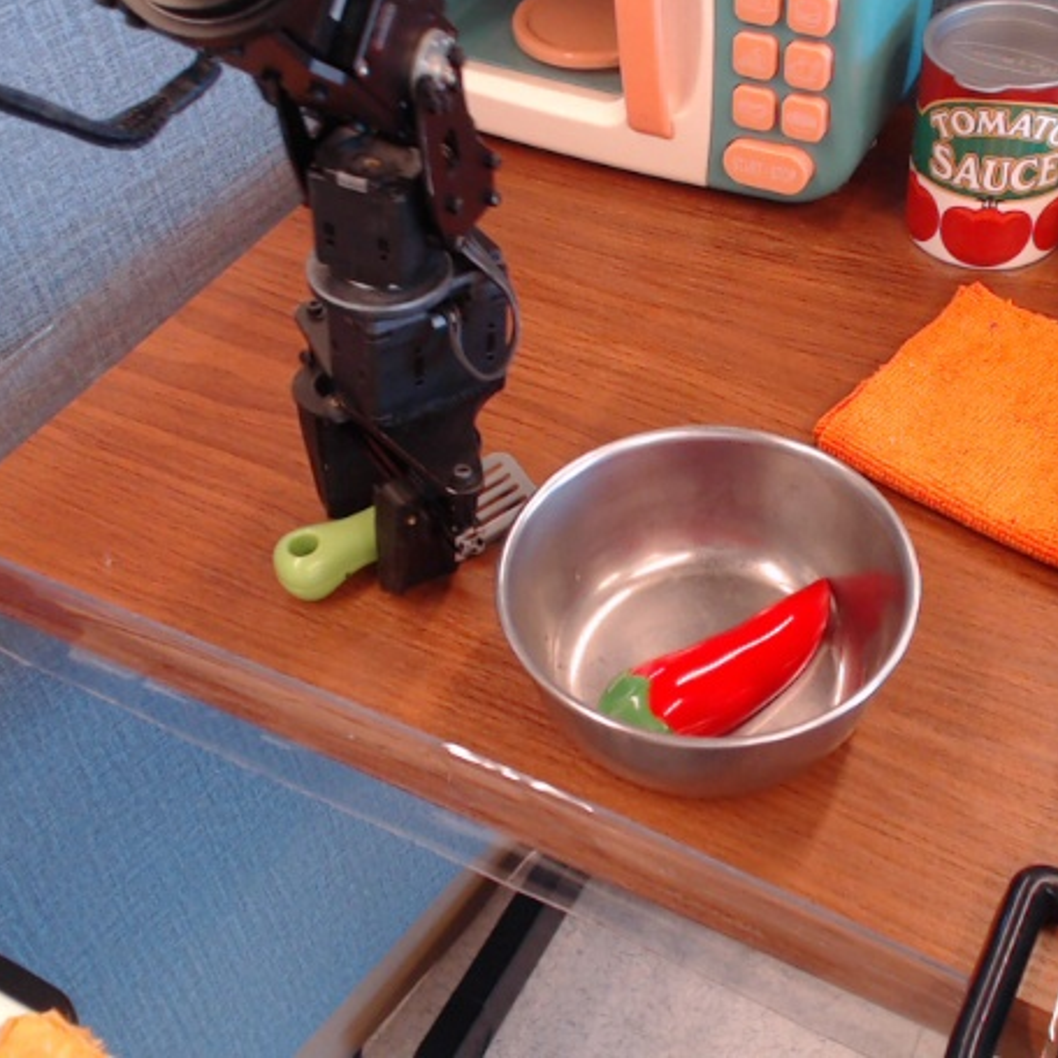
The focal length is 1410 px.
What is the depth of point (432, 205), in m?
0.368
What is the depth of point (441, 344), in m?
0.410
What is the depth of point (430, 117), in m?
0.346
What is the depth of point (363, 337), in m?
0.394
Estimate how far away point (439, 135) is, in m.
0.355
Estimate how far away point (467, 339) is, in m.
0.415
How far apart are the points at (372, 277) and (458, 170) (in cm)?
3.8
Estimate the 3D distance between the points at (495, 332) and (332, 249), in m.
0.057
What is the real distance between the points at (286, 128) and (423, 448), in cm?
9.7
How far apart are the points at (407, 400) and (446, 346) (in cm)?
2.0
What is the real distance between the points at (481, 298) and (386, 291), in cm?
3.1
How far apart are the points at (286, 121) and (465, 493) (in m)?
0.109
